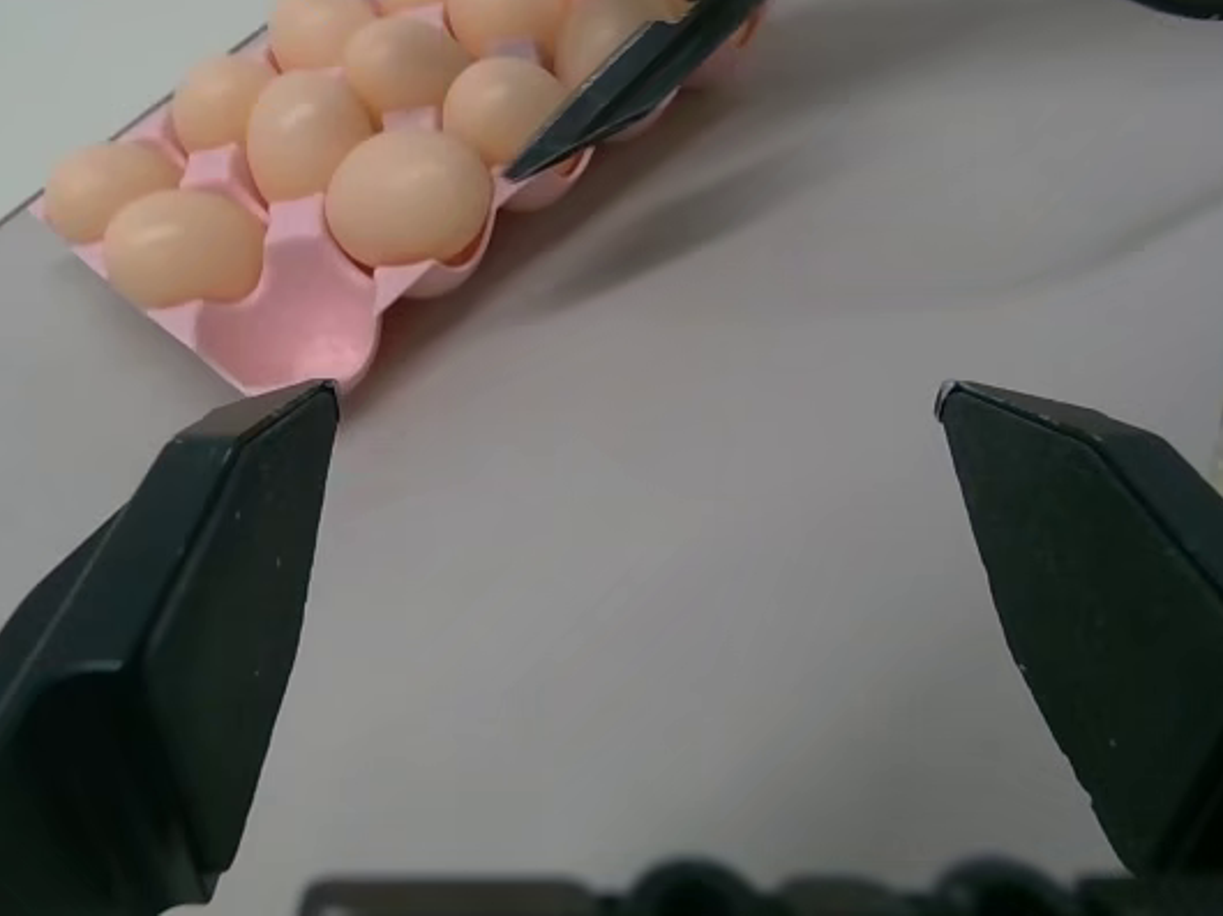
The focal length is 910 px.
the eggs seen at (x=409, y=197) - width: 5.1 centimetres
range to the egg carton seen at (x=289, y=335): 25.8 centimetres
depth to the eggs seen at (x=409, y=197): 26.0 centimetres
